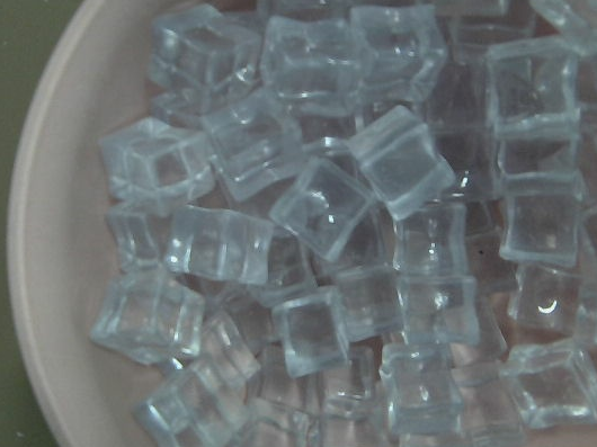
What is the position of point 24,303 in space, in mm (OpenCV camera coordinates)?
(-66, 19, 126)

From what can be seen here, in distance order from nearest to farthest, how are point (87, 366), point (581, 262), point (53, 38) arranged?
point (87, 366) → point (581, 262) → point (53, 38)

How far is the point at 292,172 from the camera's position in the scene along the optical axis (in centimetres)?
15.8

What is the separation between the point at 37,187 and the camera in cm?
12.6

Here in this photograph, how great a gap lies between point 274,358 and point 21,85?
0.15 m

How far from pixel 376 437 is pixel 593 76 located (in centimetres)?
13.0

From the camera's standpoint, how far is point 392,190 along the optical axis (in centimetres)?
16.0

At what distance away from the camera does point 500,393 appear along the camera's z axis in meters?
0.18

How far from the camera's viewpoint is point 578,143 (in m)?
0.16

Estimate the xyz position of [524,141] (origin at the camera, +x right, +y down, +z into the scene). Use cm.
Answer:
(7.0, -2.5, 15.9)

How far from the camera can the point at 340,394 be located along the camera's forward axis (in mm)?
176

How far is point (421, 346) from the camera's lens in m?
0.18

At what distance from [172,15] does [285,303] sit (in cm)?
9.5

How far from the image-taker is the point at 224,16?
151 mm

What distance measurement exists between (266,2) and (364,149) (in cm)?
5.2

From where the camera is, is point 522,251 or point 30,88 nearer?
point 522,251

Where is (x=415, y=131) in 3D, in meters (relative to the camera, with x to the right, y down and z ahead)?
(0.036, -0.028, 0.157)

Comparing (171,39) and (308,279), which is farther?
(308,279)

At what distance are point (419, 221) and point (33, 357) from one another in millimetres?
119

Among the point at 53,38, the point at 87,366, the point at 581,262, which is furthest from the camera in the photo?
the point at 53,38

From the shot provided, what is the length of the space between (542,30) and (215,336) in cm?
13.9

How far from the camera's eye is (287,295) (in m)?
0.17

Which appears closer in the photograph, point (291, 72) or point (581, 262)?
point (291, 72)
